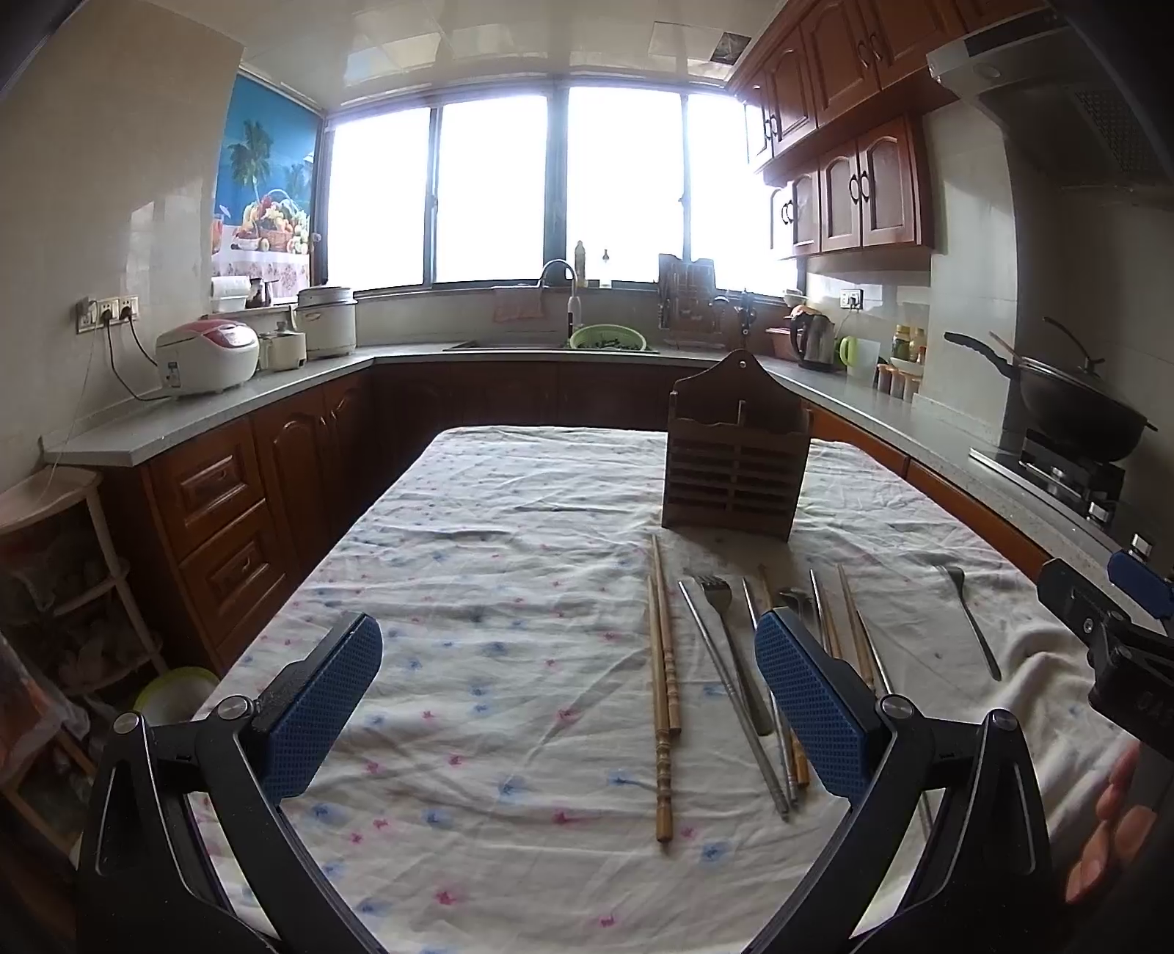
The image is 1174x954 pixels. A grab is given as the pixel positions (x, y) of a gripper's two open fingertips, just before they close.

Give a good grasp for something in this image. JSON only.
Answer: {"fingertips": [[690, 599], [739, 599]]}

